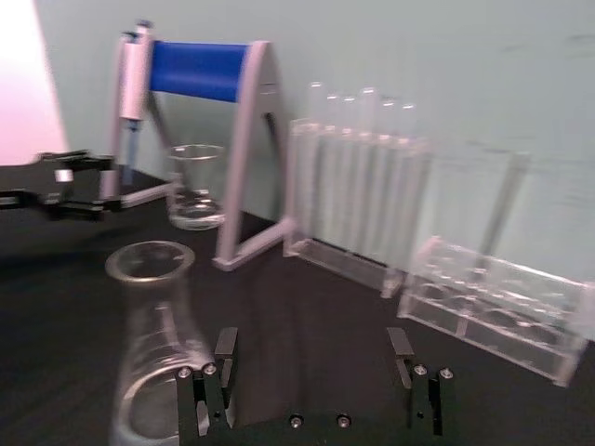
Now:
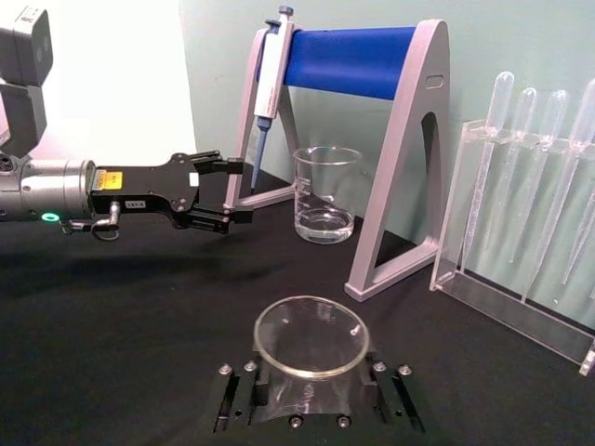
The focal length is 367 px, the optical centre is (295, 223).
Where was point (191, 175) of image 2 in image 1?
[60, 171]
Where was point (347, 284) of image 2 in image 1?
[214, 258]
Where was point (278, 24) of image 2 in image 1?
[137, 35]
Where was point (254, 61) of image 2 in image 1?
[116, 68]
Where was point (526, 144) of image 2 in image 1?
[336, 135]
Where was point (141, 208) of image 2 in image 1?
[11, 204]
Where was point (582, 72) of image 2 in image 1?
[368, 84]
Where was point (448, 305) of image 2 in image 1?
[299, 266]
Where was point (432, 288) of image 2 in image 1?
[285, 254]
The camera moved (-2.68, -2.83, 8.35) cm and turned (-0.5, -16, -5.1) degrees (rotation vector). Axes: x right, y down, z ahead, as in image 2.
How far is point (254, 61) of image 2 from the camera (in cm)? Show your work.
Same point in image 1: (116, 68)
Lens distortion: small
With the camera's turn undone = (116, 68) rotated by (0.5, 16, 5.1) degrees = (243, 68)
Disparity in x = 243 - 254 = -11 px
Pixels from centre = 243 - 295 = -52 px
Depth = (focal length * move right - pixels from centre * move ahead) / disparity = (367 * (-2.68) - (-52) * 8.35) / (-11) = (-983.56 - (-434.2)) / (-11) = -549.36 / (-11) = 49.9 cm
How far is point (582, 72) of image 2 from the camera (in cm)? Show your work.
Same point in image 1: (368, 84)
Lens distortion: small
With the camera's turn undone = (368, 84) rotated by (0.5, 16, 5.1) degrees = (499, 78)
Disparity in x = 499 - 582 = -83 px
Pixels from centre = 499 - 295 = 204 px
Depth = (focal length * move right - pixels from centre * move ahead) / disparity = (367 * (-2.68) - 204 * 8.35) / (-83) = (-983.56 - 1703.4) / (-83) = -2686.96 / (-83) = 32.4 cm
